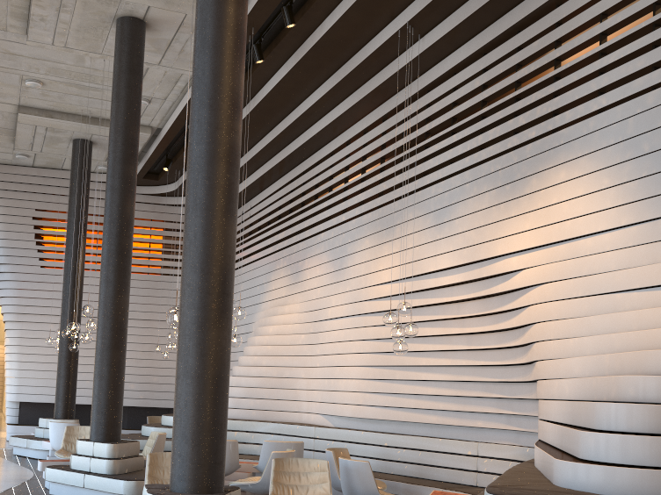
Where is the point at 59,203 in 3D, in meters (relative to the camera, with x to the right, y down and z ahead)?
(-6.12, -1.01, 17.35)

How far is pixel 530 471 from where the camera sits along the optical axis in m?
5.57

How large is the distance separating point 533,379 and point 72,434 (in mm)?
6853

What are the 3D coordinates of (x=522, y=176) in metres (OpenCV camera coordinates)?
(1.88, -0.68, 7.85)

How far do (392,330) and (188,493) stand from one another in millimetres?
3799

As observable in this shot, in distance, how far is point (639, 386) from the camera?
496 centimetres

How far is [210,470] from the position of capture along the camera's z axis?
5017 mm

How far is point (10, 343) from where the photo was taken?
55.6 ft

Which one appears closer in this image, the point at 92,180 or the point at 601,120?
the point at 601,120

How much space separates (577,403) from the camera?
5.40 meters

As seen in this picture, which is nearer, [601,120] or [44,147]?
[601,120]

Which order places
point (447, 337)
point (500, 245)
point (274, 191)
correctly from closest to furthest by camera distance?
point (500, 245)
point (447, 337)
point (274, 191)

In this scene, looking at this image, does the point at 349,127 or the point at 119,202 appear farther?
the point at 349,127

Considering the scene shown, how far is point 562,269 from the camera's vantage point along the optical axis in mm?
7153

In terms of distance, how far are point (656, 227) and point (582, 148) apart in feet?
3.84

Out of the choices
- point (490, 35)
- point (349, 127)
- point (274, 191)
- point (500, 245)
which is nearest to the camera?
point (500, 245)

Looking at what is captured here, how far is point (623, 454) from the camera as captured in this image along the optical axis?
4.47m

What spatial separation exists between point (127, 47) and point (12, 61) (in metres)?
2.89

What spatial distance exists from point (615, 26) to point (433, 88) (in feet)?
10.1

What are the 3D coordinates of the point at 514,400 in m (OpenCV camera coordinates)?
(2.06, 1.72, 8.69)

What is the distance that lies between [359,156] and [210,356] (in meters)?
6.90

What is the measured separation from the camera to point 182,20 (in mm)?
9989

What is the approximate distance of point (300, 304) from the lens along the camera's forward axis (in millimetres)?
12792
